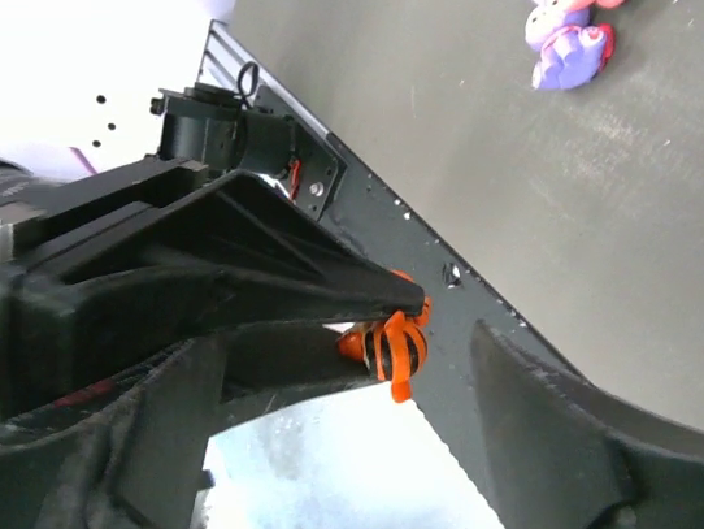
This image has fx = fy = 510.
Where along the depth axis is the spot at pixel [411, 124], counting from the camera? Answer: Close to 16.1 inches.
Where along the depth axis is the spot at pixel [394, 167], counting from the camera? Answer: Close to 16.8 inches.
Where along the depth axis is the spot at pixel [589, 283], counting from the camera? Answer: Close to 11.6 inches.
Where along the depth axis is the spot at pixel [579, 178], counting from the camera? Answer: Close to 11.7 inches.
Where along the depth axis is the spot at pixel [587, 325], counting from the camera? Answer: Close to 11.6 inches.
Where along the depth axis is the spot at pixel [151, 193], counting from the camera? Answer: Close to 6.0 inches.
